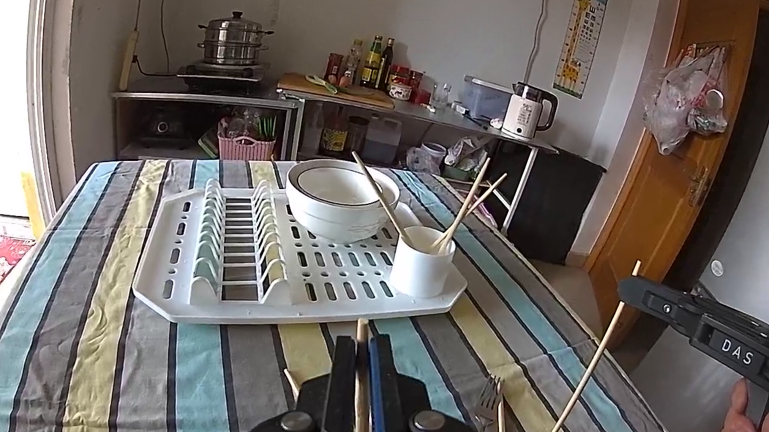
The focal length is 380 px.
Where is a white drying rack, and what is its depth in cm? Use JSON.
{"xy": [228, 257], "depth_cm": 44.1}
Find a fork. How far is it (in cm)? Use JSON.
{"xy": [486, 409], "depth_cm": 32.8}
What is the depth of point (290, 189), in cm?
47.2
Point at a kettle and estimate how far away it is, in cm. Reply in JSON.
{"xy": [523, 114], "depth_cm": 138.4}
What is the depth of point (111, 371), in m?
0.272
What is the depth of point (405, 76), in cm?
162.8
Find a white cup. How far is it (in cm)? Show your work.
Position in the image: (418, 273)
Edges: (395, 253), (448, 271)
Span in pixels = √((448 − 395)² + (271 − 253)²) = 56 px
True span ≈ 6.5 cm
Distance = focal length × true span ÷ span in pixels = 380 × 6.5 ÷ 56 = 44.1 cm
